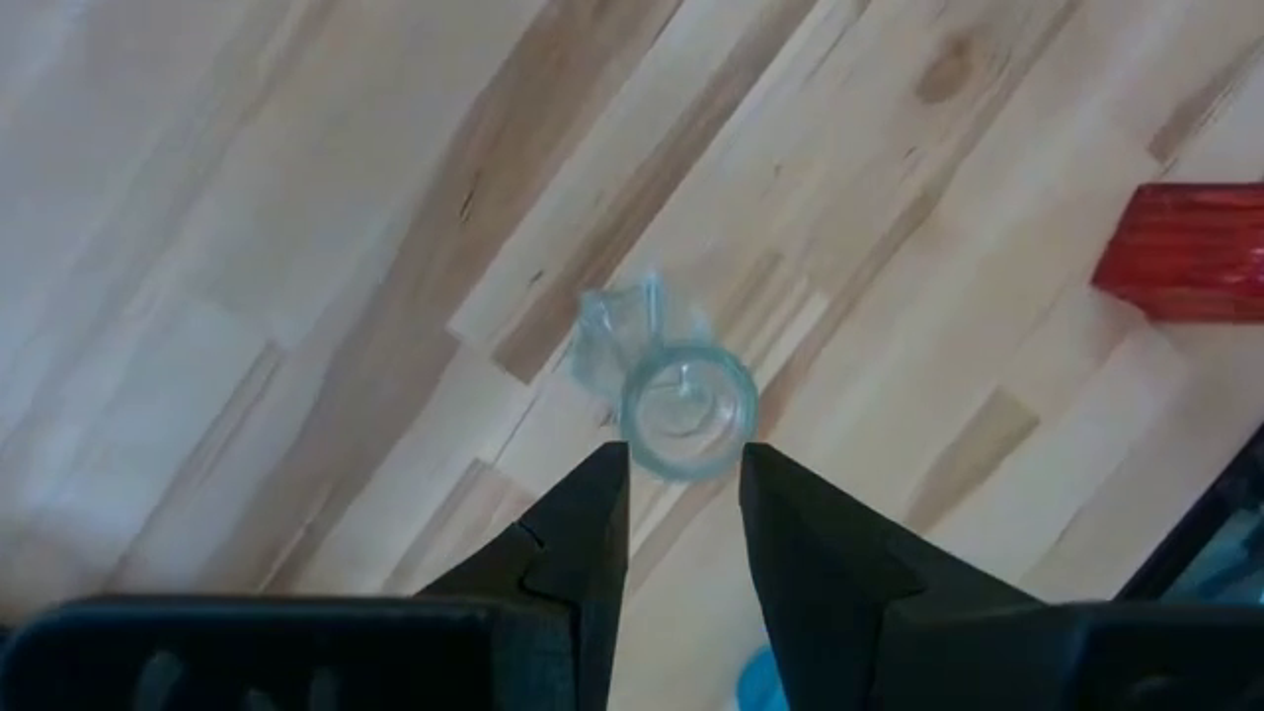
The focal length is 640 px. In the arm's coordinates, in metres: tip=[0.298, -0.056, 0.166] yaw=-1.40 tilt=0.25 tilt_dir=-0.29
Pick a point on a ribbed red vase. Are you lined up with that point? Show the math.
Ribbed red vase: pixel (1182, 259)
Going straight down, the gripper lands at: (614, 353)
Error right in the image ~ 0.241 m
Error up in the image ~ 0.042 m
Image right, in the arm's axes = (cos(yaw), sin(yaw)) = (cos(-1.40), sin(-1.40)) = (0.170, -0.985)
Image up, in the arm's axes = (-sin(yaw), cos(yaw)) = (0.985, 0.170)
Move = error right * image right + error up * image up = 0.241 * (0.170, -0.985) + 0.042 * (0.985, 0.170) = (0.082, -0.230) m
Goal = tip + move = (0.298, -0.056) + (0.082, -0.230) = (0.380, -0.286) m
Distance to move = sqrt(0.082**2 + (-0.230)**2) = 0.244 m
Lined up (within 0.02 m)? 0.244 >= 0.02, so no
